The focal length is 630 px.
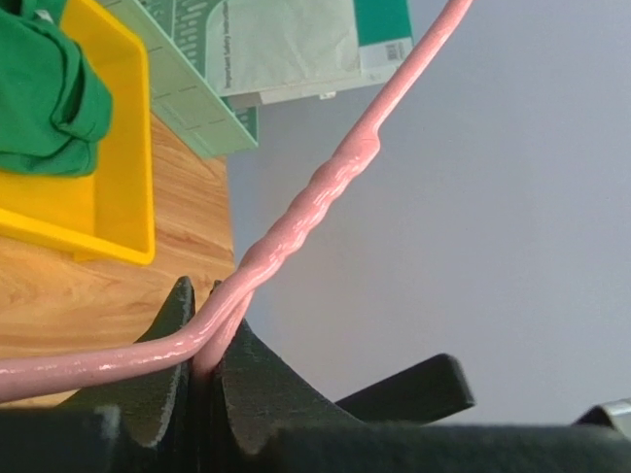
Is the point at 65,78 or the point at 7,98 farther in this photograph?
the point at 65,78

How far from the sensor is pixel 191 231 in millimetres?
831

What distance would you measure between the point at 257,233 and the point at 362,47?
0.335 metres

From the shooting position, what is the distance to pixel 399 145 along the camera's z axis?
3.126 ft

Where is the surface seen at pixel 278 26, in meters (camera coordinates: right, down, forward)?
(-0.048, -0.264, 0.788)

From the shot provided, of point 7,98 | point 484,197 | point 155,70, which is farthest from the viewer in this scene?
point 484,197

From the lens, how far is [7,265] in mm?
492

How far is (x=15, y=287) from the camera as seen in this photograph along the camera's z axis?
0.499 metres

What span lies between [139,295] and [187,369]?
0.620 meters

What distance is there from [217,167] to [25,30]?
51.4 centimetres

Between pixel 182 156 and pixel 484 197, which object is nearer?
pixel 182 156

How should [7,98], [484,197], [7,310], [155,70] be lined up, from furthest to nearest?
[484,197], [155,70], [7,310], [7,98]

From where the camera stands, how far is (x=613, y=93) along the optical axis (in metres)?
0.892

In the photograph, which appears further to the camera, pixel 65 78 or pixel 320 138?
pixel 320 138

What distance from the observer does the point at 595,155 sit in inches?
34.82

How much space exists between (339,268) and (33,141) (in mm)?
539

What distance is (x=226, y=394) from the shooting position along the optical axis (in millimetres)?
83

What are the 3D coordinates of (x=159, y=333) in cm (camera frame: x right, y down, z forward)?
(-2.7, 1.7, 10.7)

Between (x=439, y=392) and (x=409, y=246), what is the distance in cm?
65.1

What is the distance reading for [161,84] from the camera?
725 millimetres

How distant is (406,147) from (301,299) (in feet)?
0.886

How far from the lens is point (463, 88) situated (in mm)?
944

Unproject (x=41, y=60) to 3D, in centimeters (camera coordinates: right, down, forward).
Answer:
(-21.9, -14.1, 47.3)
